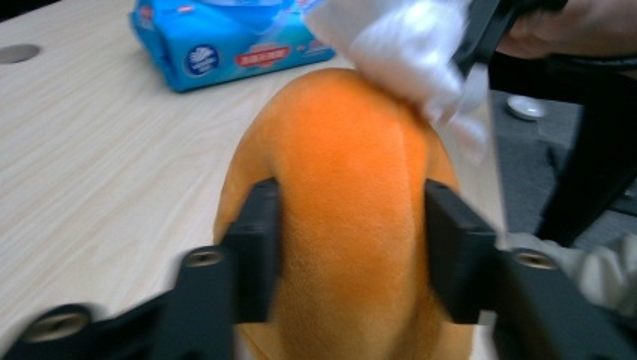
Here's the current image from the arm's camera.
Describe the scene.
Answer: A gripper with black fingers is around a fuzzy orange object near a pale wood-grain table. Something white and crumpled touches the top of the orange object, and a blue packet lies on the table behind it. A hand is partly visible at the upper right, with a dark grey floor below.
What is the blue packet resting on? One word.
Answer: Table
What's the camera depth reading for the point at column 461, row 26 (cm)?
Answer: 10.5
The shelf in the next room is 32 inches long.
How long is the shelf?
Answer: 32 inches
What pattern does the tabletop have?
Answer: The tabletop has a pale, light wood-grain pattern.
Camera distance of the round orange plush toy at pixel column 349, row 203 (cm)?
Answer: 8.6
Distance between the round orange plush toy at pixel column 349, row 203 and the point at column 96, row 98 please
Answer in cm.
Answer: 32.7
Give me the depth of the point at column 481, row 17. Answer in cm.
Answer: 10.7
